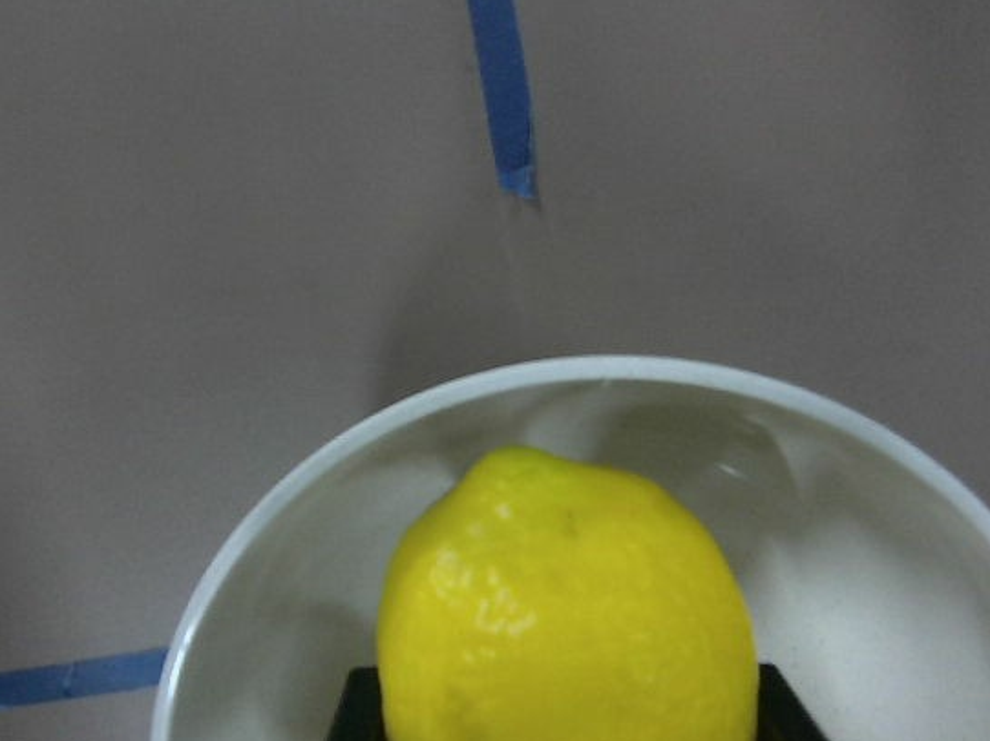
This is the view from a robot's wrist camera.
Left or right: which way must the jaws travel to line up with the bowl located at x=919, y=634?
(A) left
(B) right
B
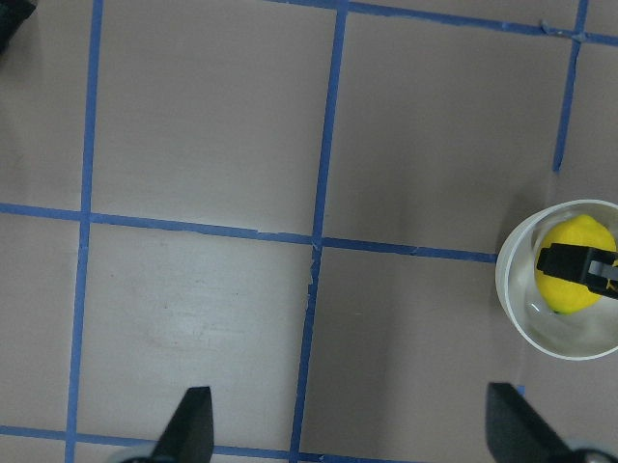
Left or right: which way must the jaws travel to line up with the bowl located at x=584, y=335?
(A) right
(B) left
A
